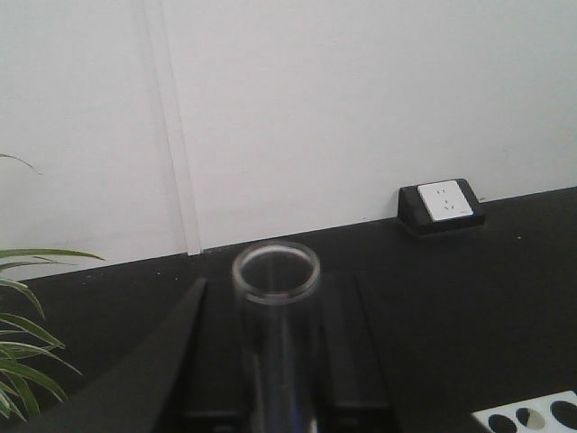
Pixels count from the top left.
Q: width check, the white wall socket at (445, 202) vs 33 millimetres: is it wider
Return a boolean.
A: True
Q: The white wall socket at (445, 202) — depth?
A: 889 millimetres.
